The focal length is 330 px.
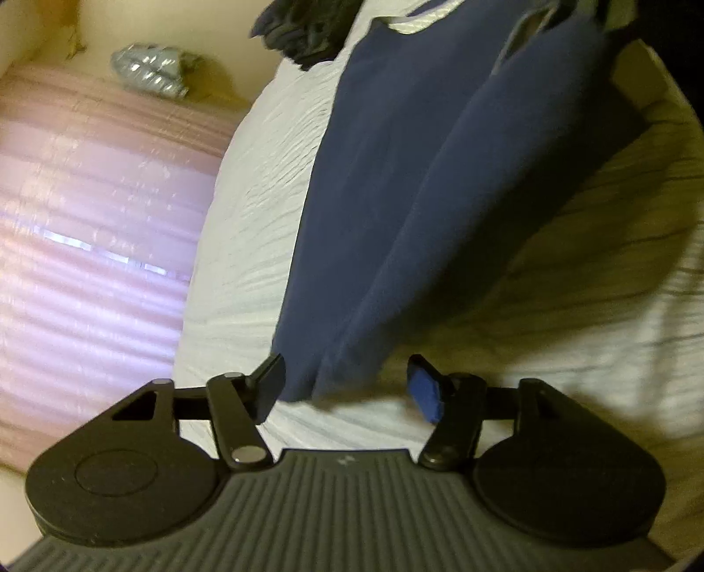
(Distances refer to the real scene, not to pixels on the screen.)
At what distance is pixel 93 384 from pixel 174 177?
129.9cm

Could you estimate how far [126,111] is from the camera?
60.31 inches

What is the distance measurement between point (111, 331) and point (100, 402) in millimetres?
398

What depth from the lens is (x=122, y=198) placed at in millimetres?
1552

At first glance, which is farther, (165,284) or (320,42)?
(165,284)

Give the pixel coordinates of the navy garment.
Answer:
[396,185]

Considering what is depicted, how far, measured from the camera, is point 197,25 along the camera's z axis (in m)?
1.45

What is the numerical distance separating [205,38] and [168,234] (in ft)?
4.39

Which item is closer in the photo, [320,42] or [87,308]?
[320,42]

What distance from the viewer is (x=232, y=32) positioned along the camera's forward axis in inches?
61.03

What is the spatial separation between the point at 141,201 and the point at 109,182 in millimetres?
250

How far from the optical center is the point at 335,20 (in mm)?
594

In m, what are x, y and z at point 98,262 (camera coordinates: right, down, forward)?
(-1.399, -0.138, 1.450)

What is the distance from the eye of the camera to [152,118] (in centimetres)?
163.7

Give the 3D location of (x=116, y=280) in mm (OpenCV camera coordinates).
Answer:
(-1294, -35, 1507)

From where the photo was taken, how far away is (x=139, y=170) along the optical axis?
161.5 cm

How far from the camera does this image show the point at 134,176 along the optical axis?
1.60 m
